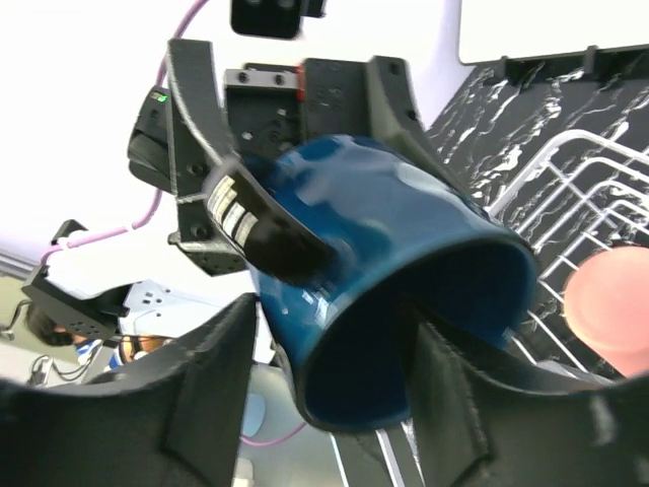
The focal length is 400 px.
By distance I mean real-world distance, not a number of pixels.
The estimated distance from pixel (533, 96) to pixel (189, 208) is 54.4 cm.
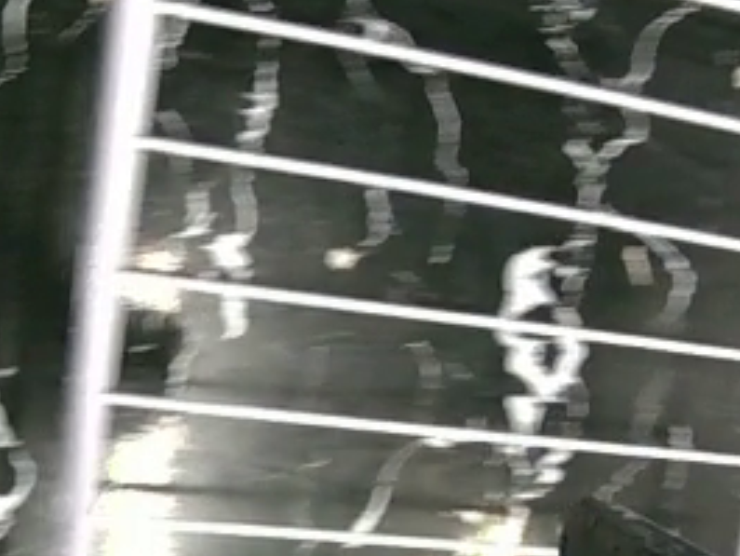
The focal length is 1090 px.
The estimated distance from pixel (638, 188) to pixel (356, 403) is 10.4 cm.
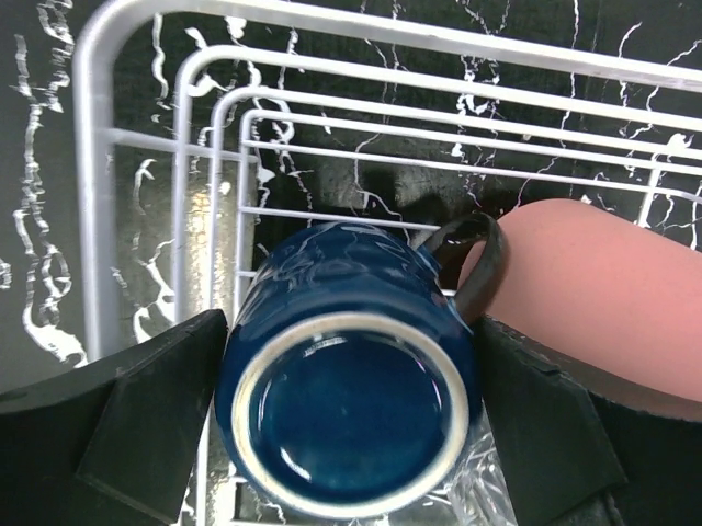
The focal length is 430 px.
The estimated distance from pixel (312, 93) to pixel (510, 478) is 17.7 cm.
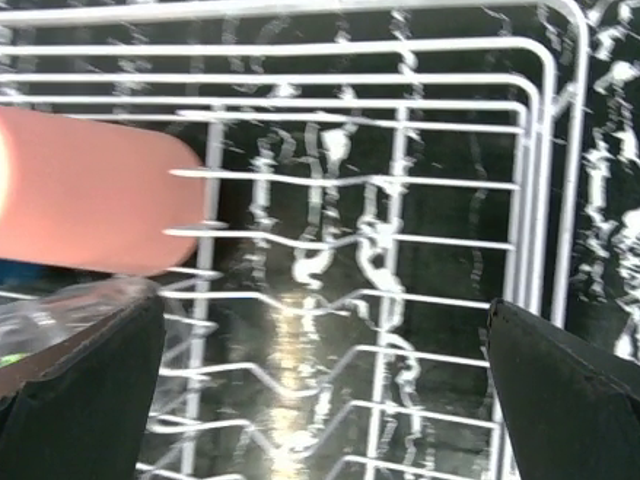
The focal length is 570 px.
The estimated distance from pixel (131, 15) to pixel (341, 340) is 20.1 cm.
